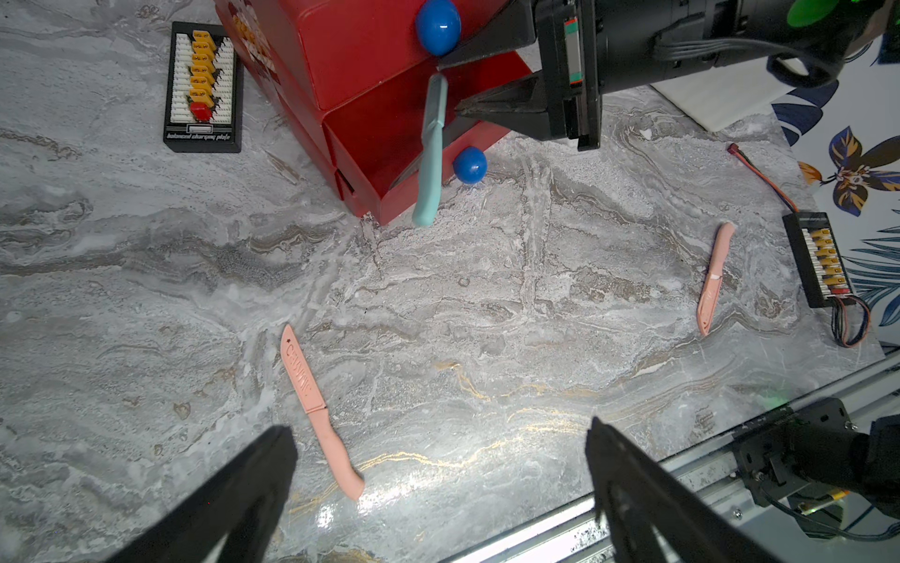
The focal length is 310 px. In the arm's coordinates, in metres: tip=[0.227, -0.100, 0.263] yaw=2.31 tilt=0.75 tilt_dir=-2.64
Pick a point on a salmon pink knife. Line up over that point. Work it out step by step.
Salmon pink knife: at (319, 414)
Where the gripper would land: (393, 380)
Error right in the picture ≈ -0.072 m
Error up in the picture ≈ -0.029 m
Picture right, in the arm's axes = (cos(yaw), sin(yaw)) = (cos(2.31), sin(2.31)) = (-0.674, 0.739)
Picture up, in the arm's axes = (-sin(yaw), cos(yaw)) = (-0.739, -0.674)
Move = error right × picture right + error up × picture up = -0.072 × (-0.674, 0.739) + (-0.029) × (-0.739, -0.674) = (0.070, -0.034) m
Target = tip + move = (0.227, -0.100) + (0.070, -0.034) = (0.297, -0.134) m
Distance to move = √(0.070² + (-0.034)²) = 0.078 m
Already lined up (within 0.02 m)? 0.078 ≥ 0.02, so no
